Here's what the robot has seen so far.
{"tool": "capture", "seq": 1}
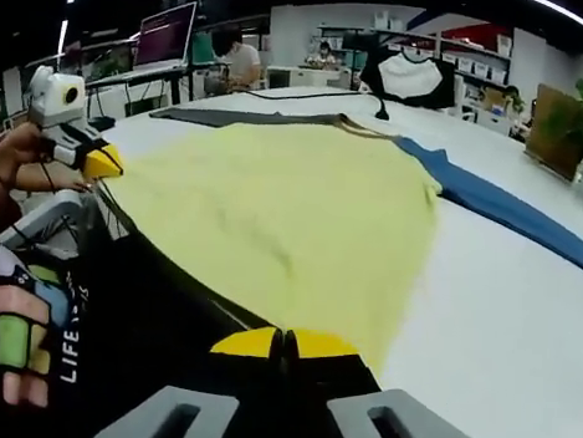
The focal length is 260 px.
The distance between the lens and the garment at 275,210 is 22 centimetres.
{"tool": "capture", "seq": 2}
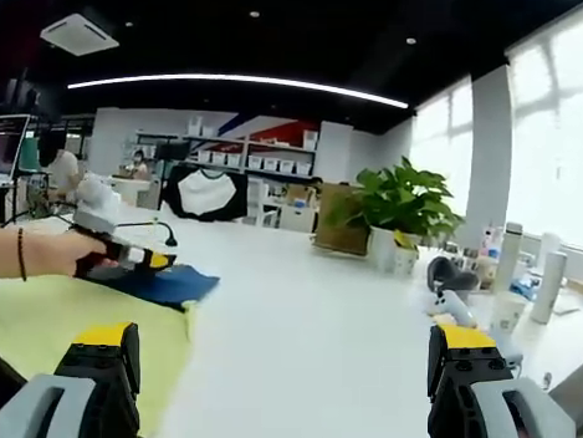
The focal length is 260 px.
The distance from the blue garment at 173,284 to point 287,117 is 531 centimetres.
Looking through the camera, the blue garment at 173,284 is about 43 centimetres away.
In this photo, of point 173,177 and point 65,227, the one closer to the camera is point 65,227.
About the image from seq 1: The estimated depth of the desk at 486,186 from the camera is 30 centimetres.
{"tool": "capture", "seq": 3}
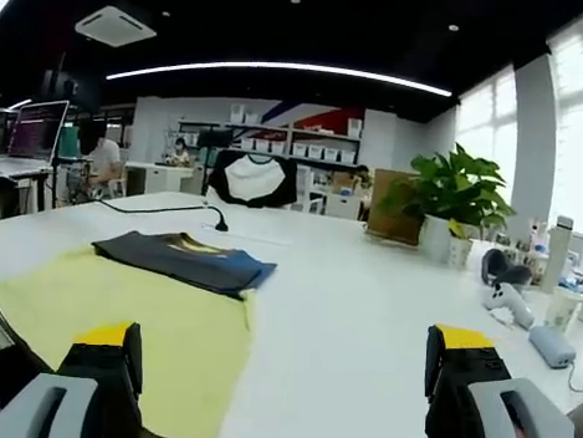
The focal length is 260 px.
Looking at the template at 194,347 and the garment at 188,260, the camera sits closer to the template.
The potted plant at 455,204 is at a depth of 65 centimetres.
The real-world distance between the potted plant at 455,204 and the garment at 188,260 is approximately 70 centimetres.
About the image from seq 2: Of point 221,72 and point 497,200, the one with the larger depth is point 221,72.
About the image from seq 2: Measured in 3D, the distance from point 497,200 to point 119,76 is 571 centimetres.
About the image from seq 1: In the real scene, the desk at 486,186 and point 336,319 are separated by 32 centimetres, point to point.
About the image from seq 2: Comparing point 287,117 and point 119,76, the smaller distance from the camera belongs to point 119,76.
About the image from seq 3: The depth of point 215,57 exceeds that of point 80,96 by 205 centimetres.
